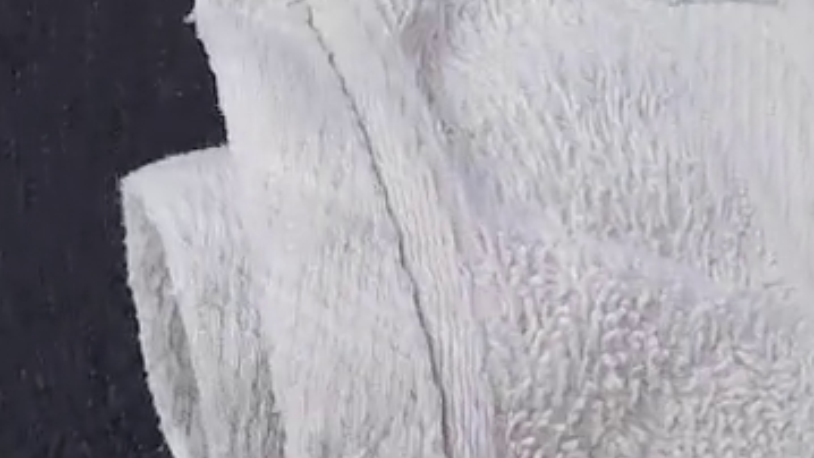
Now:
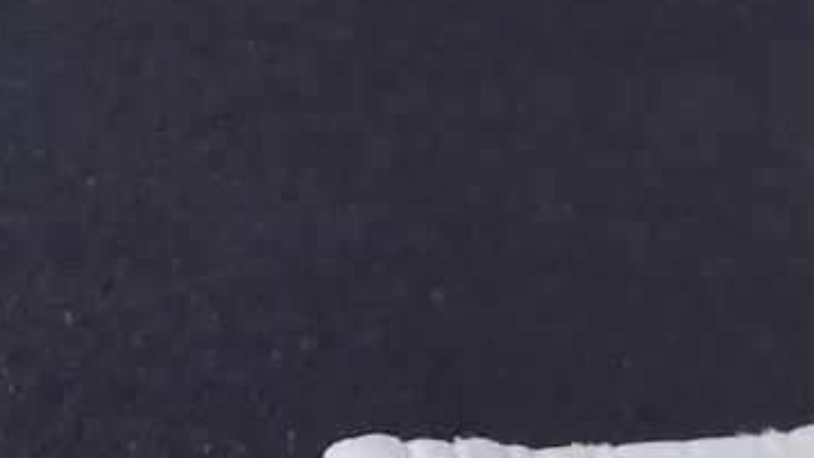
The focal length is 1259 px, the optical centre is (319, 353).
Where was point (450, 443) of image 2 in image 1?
out of view
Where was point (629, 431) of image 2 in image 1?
out of view
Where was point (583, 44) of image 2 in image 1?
out of view
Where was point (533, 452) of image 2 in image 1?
out of view
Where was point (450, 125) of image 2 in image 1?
out of view
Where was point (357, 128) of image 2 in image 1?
out of view
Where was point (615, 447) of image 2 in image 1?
out of view
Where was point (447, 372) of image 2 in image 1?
out of view
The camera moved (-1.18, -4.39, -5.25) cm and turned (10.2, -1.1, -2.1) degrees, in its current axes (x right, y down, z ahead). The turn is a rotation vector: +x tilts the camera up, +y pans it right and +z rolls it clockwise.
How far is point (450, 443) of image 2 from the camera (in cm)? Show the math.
Match in image 1: out of view, so can't triangulate
Estimated depth ≈ 22.6 cm
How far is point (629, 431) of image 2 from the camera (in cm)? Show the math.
Match in image 1: out of view, so can't triangulate
Estimated depth ≈ 24.0 cm
